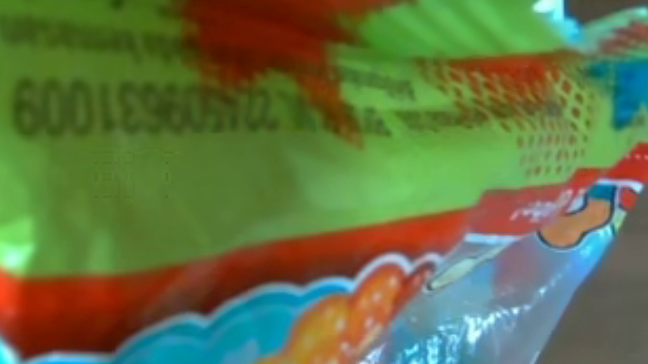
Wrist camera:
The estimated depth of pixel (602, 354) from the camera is 21.7 centimeters.
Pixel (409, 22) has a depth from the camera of 8.8 centimeters.
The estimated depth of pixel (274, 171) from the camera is 6.6 centimeters.
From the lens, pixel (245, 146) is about 6.4 centimeters away.
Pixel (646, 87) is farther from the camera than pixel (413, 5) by 5.2 centimeters.
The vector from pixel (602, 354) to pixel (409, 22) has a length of 16.1 centimeters.
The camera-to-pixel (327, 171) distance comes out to 7.1 centimeters.
